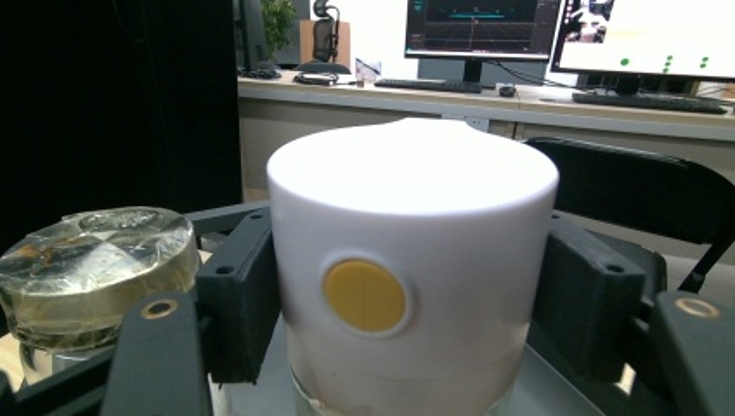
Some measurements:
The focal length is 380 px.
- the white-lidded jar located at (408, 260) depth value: 60 mm
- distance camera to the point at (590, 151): 717 mm
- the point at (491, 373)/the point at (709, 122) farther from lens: the point at (709, 122)
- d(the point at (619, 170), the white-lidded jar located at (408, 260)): 799 mm
